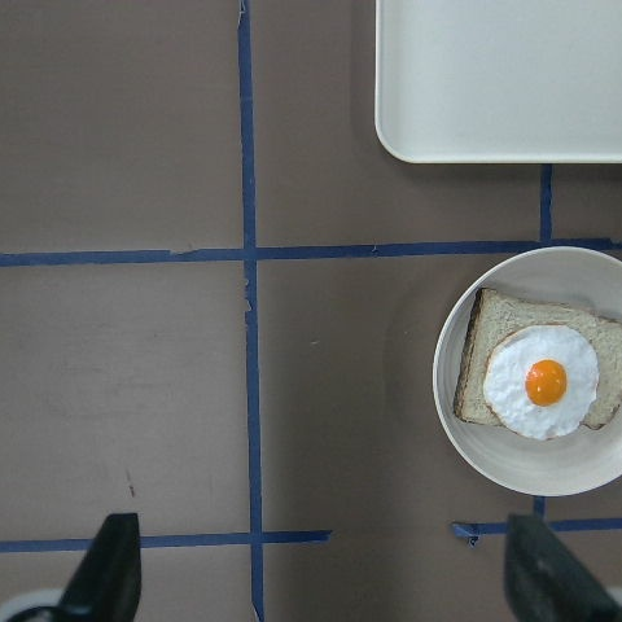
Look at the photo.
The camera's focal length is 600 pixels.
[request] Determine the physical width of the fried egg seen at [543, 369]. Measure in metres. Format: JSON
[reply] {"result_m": 0.093}
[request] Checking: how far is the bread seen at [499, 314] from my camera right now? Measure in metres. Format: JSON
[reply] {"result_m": 0.471}
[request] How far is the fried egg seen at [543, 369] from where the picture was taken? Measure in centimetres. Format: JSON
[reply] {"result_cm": 46.6}
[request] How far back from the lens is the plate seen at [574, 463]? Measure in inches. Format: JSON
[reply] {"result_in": 19.4}
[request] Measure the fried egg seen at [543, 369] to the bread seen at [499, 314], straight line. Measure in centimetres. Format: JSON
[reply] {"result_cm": 5.4}
